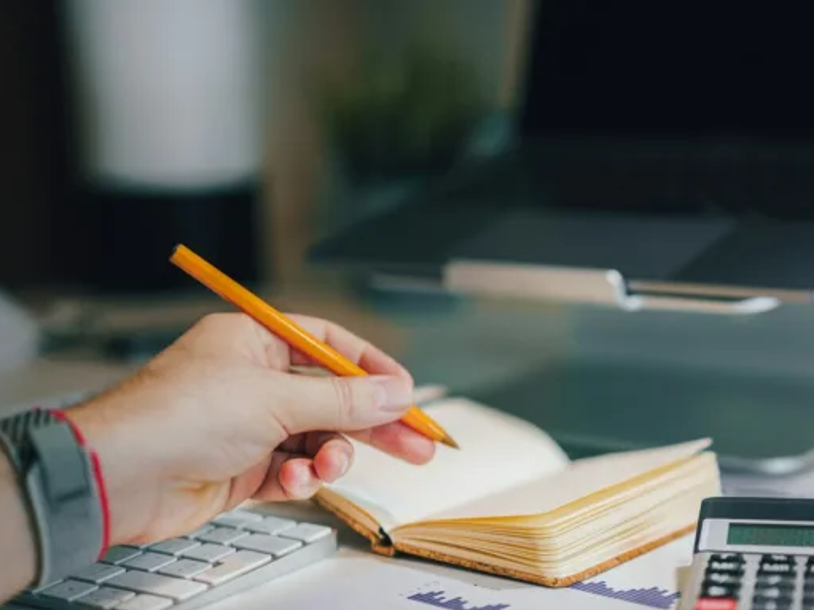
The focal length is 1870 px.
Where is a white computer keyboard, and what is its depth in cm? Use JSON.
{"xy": [185, 570], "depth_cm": 83.2}
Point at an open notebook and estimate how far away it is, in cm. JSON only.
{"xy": [521, 500], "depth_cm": 87.2}
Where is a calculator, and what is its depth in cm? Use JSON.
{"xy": [797, 574], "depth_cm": 78.6}
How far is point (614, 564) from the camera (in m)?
0.860
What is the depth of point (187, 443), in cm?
81.6
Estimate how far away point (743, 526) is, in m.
0.837
